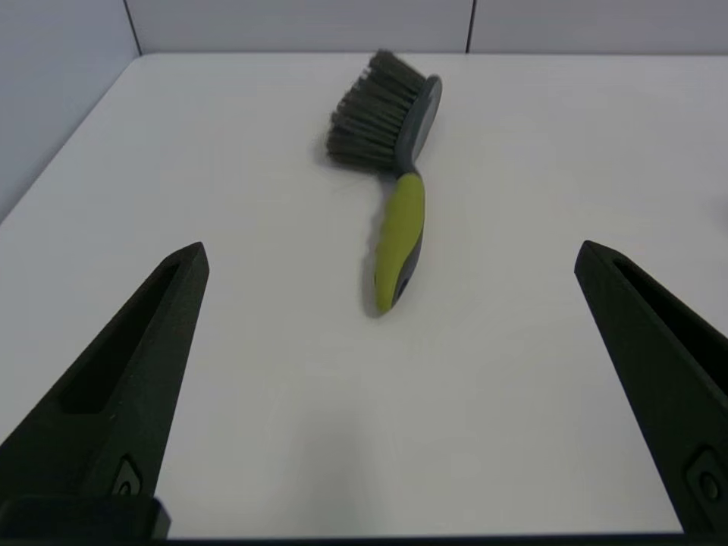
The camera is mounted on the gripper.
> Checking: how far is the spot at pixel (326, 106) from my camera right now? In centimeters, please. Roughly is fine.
52 centimeters
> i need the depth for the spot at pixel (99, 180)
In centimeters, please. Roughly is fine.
42 centimeters
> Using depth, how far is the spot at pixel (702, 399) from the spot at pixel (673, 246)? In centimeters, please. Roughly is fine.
34 centimeters
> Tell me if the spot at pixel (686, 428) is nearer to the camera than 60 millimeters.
nope
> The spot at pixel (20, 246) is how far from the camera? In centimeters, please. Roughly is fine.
36 centimeters
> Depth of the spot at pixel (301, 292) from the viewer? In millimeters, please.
325 millimeters
